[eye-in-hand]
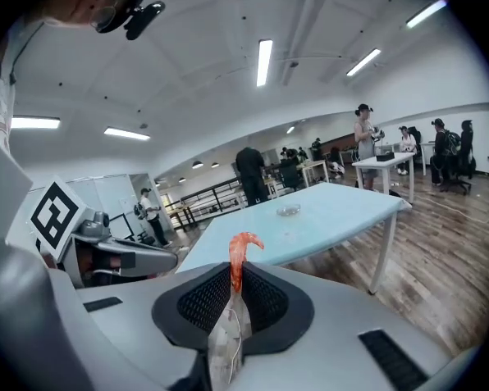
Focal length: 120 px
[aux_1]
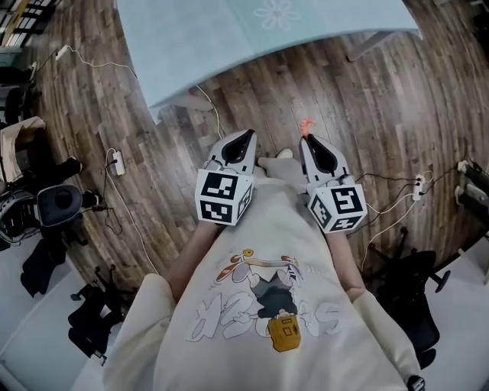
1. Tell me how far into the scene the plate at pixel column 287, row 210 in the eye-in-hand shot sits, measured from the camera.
0.8 meters.
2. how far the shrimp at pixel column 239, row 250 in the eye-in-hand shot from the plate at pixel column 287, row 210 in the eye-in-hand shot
Somewhere around 0.7 meters.
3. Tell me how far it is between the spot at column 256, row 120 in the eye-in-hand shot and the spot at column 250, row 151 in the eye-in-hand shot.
1.7 meters or so.
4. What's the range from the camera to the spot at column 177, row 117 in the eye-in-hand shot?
Roughly 3.1 meters.
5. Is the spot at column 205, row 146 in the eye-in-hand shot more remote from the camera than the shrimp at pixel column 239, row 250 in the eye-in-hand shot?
yes
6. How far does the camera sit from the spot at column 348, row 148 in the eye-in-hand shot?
It's 4.2 meters away.
